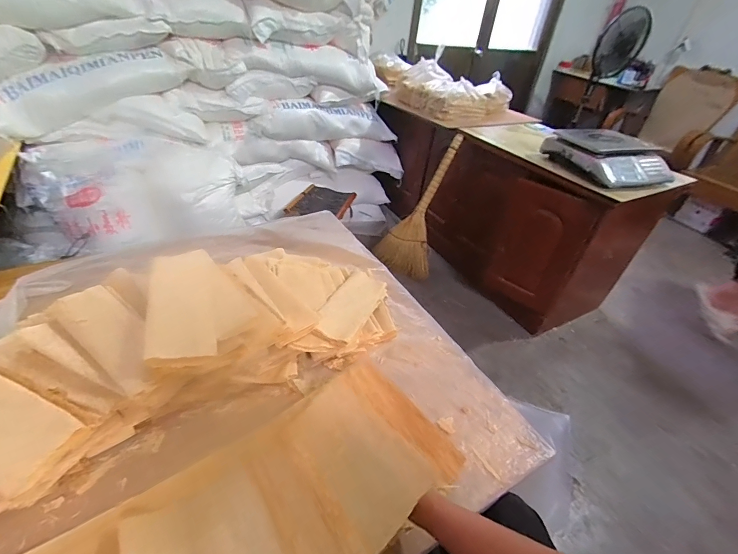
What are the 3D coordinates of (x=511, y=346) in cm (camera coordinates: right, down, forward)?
(59.8, 29.2, 149.6)

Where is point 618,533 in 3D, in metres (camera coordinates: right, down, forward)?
(0.727, 0.749, 1.039)

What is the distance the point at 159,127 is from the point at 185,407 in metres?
1.381

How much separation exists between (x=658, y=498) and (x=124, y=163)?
2.250 meters

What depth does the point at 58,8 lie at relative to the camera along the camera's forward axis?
119.1 cm

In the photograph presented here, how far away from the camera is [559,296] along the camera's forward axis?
5.655 feet

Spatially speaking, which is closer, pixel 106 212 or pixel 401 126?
pixel 106 212

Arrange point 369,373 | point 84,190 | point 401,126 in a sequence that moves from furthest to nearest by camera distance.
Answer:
1. point 401,126
2. point 84,190
3. point 369,373

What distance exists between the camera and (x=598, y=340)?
1631 mm

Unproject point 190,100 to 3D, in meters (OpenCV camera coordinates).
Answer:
(-0.786, -0.777, 1.569)

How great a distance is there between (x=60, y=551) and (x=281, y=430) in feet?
1.035

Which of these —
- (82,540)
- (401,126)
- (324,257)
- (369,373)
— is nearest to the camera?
(82,540)

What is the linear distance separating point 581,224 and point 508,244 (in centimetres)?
32.0

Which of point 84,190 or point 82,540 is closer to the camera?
point 82,540

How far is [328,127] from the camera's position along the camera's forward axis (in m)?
1.883

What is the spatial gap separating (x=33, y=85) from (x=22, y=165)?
0.285 metres

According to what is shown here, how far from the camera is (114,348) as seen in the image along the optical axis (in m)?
0.573

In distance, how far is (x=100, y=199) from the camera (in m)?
1.323

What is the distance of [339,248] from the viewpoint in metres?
1.121

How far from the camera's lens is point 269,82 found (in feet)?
5.399

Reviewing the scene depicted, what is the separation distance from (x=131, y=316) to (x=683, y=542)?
156.9 cm

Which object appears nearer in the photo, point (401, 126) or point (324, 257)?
point (324, 257)

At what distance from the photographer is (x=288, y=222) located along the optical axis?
117.9 centimetres
